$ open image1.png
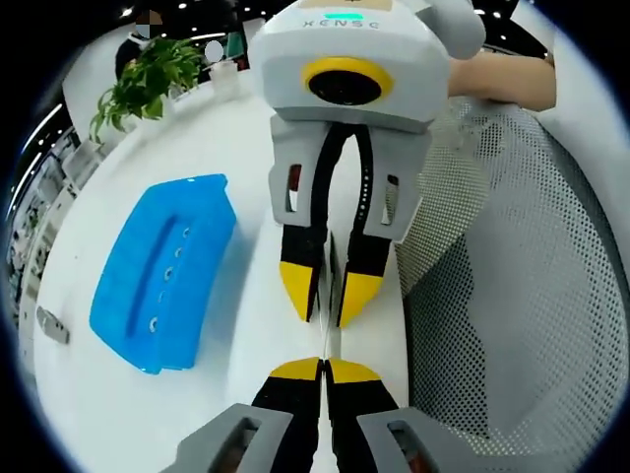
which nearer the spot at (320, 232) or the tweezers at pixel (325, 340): The spot at (320, 232).
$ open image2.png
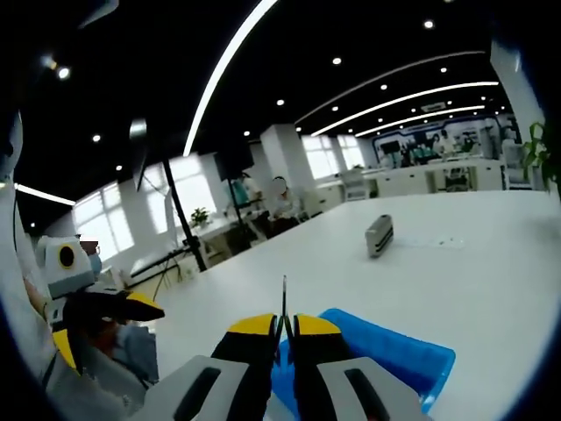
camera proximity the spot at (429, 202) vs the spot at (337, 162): The spot at (429, 202).
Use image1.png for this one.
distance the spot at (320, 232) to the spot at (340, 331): 8 centimeters.
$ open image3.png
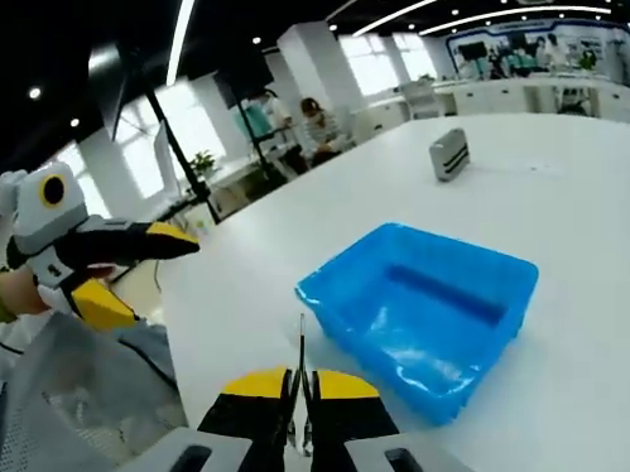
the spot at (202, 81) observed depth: 367 centimeters.
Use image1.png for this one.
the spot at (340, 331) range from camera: 14 centimeters.
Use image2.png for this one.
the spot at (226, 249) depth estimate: 302 centimeters.
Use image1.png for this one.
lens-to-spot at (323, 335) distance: 14 centimeters.
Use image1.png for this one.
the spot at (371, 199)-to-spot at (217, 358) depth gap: 3 centimeters.
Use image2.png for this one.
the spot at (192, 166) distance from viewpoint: 393 centimeters.
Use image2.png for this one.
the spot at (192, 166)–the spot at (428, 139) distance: 627 centimeters.
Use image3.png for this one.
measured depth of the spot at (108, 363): 19 centimeters.
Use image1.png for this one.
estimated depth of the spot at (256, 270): 17 centimeters.
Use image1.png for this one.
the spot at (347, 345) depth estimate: 14 centimeters.
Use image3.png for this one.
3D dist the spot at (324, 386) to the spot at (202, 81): 486 centimeters.
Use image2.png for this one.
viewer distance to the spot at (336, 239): 58 centimeters.
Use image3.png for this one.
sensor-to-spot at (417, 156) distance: 59 centimeters.
